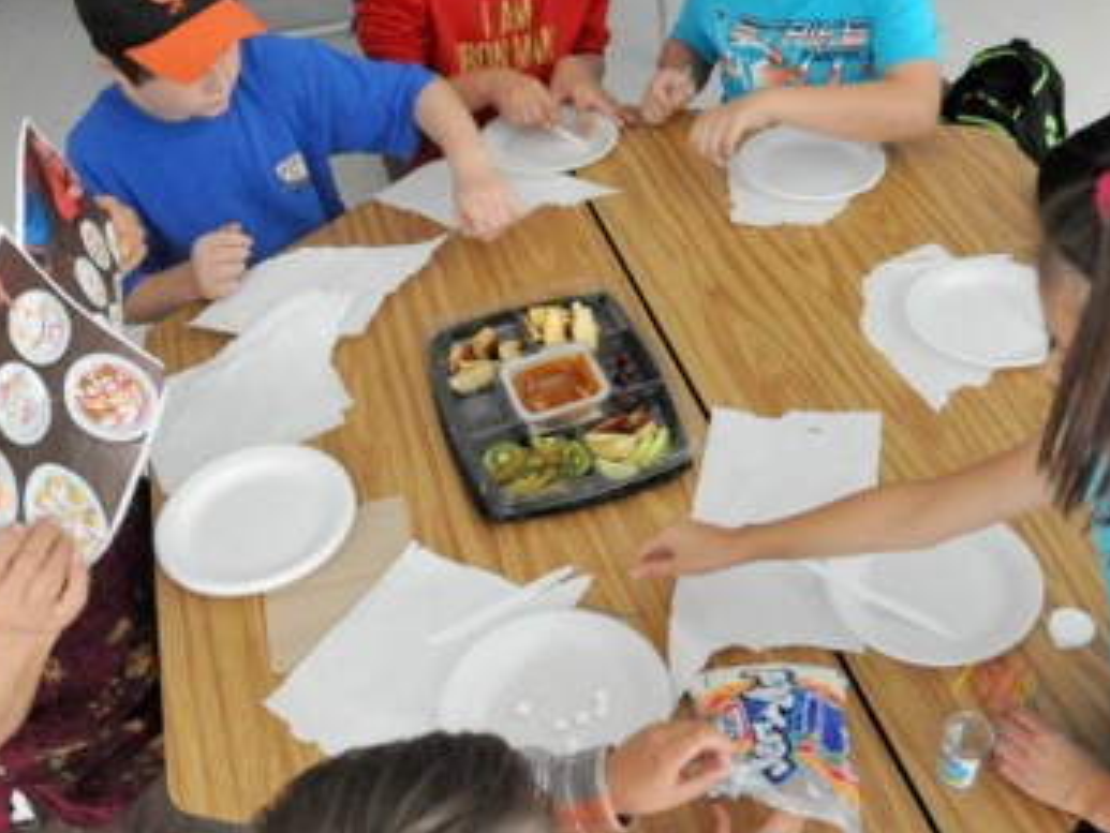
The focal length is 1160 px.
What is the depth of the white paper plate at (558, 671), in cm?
122.5
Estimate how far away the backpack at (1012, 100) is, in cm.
239.8
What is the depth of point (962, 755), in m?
1.113
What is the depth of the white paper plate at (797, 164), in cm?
195.0
